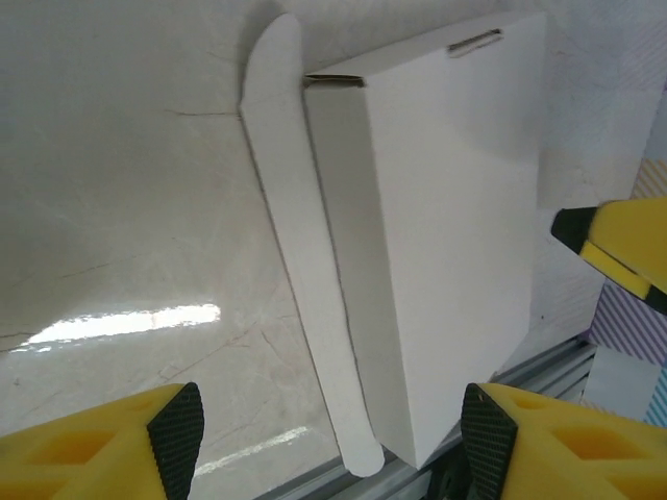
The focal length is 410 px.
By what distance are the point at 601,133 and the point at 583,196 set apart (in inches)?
2.24

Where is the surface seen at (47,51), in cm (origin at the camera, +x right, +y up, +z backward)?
(-6.5, 4.6, -9.4)

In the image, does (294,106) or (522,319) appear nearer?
(294,106)

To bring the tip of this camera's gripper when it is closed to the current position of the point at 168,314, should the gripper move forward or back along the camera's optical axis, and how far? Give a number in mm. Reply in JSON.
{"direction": "forward", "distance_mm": 38}

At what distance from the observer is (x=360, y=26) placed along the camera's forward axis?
6.00 inches

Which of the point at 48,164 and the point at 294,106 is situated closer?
the point at 48,164

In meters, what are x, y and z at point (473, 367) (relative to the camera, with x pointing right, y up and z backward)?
(0.083, -0.066, -0.232)

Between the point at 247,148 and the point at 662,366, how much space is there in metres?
0.637

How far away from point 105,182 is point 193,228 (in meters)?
0.029

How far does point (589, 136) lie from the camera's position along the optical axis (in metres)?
0.346

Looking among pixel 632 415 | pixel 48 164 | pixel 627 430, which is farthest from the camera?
pixel 632 415

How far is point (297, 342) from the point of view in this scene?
0.571 ft

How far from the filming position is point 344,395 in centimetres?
20.6

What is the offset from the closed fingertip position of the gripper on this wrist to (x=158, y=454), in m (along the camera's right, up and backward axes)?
(-0.031, -0.001, 0.020)

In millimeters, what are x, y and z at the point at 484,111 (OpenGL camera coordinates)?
(65, 58, -170)

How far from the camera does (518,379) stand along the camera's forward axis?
0.391m

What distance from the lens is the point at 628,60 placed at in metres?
0.361

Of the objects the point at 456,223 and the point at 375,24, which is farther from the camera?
the point at 456,223

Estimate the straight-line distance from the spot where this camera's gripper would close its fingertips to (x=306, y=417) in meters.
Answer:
0.108

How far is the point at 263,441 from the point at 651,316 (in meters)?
0.584

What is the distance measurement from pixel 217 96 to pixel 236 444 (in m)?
0.132

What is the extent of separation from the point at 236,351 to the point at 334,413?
0.251 ft

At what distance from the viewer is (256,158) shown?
138 millimetres

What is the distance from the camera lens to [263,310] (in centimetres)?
15.7

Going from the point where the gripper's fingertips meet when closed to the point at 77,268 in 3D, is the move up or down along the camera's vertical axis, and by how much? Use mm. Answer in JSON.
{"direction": "up", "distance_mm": 31}

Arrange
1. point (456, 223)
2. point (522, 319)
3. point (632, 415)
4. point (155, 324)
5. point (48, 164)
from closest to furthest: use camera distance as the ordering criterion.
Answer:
point (48, 164) < point (155, 324) < point (456, 223) < point (522, 319) < point (632, 415)

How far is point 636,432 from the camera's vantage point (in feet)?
0.219
